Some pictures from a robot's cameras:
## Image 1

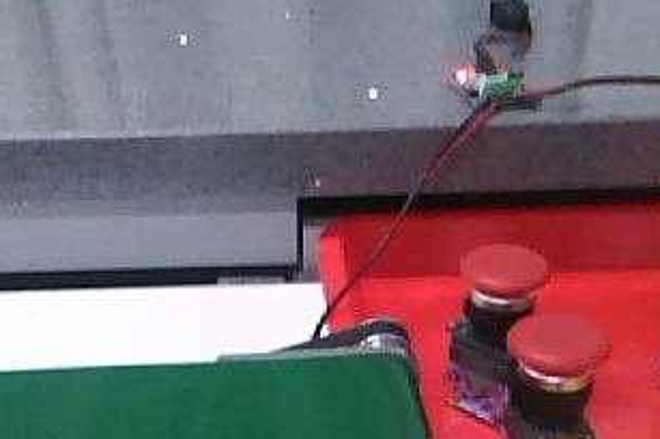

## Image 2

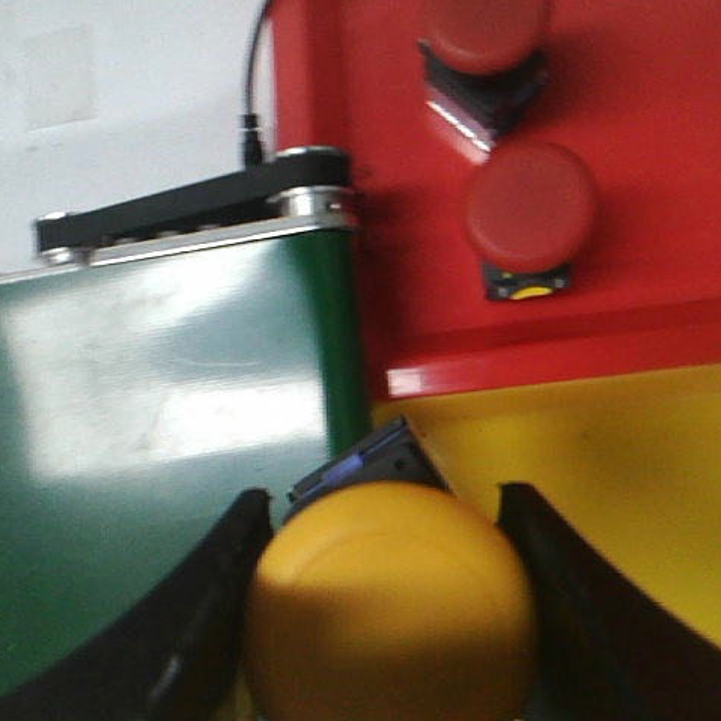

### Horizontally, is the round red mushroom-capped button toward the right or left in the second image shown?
right

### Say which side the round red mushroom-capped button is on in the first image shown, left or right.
right

